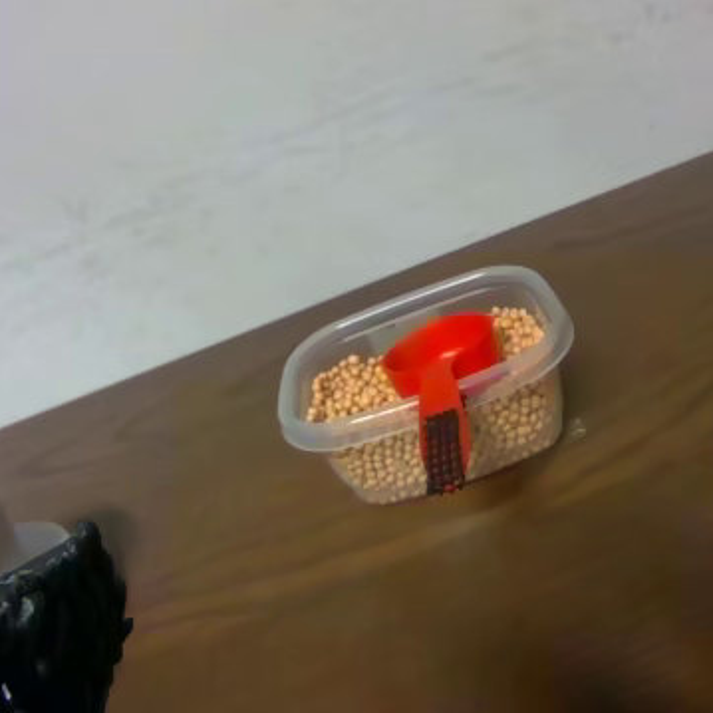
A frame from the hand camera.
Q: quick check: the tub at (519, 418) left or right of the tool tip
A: right
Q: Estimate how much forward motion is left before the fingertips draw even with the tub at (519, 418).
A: 213 millimeters
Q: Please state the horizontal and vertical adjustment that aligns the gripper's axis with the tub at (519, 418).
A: 49 millimeters to the right, 96 millimeters down
